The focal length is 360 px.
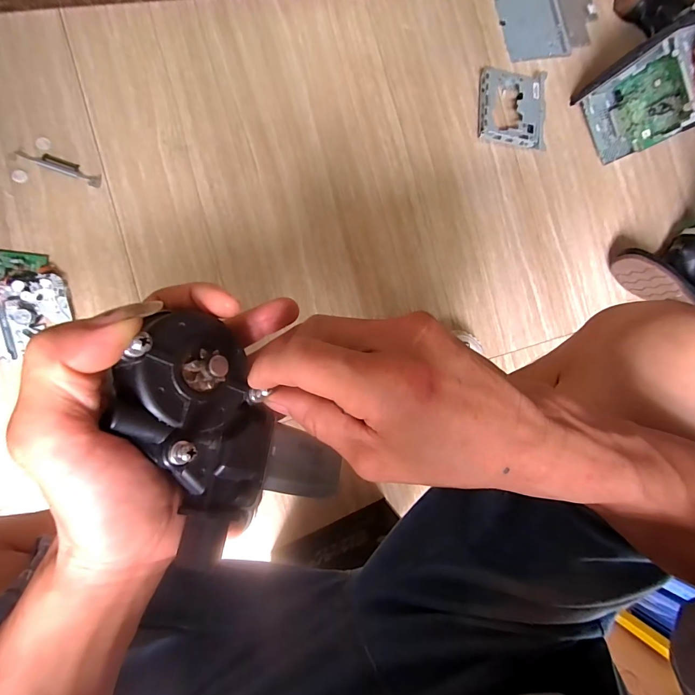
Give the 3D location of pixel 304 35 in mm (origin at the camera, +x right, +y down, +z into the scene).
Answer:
(-82, -587, 683)

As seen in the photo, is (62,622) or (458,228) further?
(458,228)

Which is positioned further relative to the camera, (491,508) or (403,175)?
(403,175)

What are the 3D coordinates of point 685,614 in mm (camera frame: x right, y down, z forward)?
(223, 176, 239)

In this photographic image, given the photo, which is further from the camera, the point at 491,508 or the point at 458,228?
the point at 458,228

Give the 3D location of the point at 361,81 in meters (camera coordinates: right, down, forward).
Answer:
(0.027, -0.511, 0.696)

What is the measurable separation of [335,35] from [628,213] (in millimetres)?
701

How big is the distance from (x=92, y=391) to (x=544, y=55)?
1.024 meters

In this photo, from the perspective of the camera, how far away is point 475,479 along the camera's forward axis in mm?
163

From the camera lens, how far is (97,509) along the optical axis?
130 mm

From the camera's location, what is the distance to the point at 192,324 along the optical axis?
0.168 m

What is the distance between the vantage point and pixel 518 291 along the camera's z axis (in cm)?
74.0

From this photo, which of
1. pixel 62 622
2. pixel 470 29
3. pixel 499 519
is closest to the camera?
pixel 62 622

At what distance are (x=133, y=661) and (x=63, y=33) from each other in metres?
0.886

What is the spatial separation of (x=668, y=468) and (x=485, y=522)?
0.198 m

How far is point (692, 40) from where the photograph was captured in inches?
23.18

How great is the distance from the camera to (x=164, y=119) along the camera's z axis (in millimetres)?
632

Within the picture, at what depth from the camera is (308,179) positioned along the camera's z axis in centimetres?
67.3

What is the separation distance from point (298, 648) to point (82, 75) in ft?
2.866

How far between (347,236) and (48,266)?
19.51 inches

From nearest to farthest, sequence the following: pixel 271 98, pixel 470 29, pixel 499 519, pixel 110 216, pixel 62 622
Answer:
pixel 62 622 → pixel 499 519 → pixel 110 216 → pixel 271 98 → pixel 470 29

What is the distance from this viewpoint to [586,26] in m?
0.771

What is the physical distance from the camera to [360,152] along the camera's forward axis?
0.693 m
